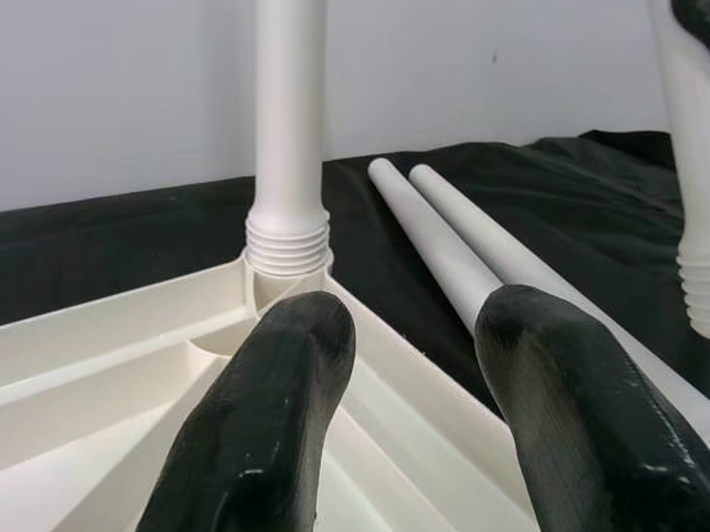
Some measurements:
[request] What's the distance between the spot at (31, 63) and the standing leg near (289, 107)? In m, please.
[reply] Approximately 0.218 metres
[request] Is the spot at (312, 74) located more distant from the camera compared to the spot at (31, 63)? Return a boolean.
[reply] False
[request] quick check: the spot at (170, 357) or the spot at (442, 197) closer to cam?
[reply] The spot at (170, 357)
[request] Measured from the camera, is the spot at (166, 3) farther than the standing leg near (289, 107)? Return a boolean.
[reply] True
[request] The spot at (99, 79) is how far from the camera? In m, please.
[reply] Approximately 0.395 metres
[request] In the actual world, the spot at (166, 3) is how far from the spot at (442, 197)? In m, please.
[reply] Approximately 0.260 metres
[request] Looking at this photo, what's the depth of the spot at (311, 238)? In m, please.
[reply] Approximately 0.309 metres
